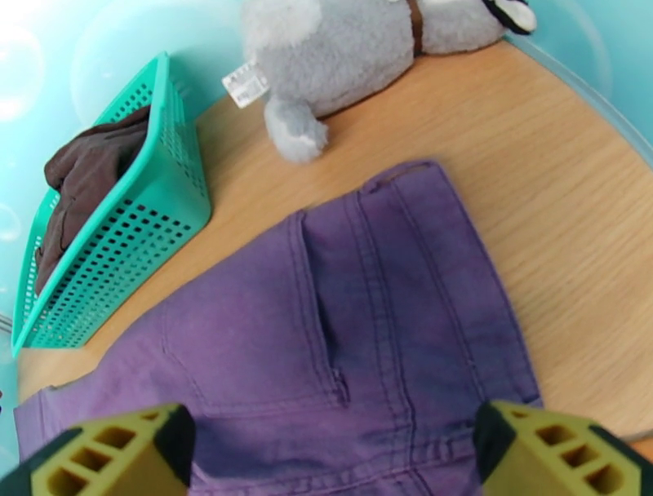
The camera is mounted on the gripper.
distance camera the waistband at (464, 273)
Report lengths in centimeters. 16.9 centimeters.
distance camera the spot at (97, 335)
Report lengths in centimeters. 32.2 centimeters.
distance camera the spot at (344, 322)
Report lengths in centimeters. 17.5 centimeters.
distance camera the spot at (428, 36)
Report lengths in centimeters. 21.2 centimeters.
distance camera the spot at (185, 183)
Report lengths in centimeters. 24.9 centimeters.
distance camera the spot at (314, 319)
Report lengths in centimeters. 17.7 centimeters.
